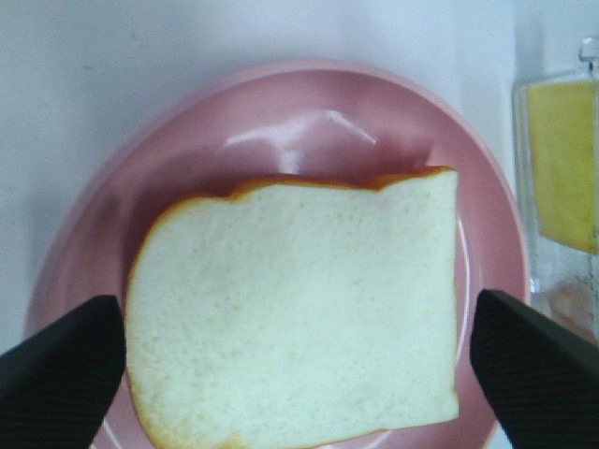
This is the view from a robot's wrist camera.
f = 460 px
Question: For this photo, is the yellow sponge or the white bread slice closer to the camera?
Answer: The white bread slice.

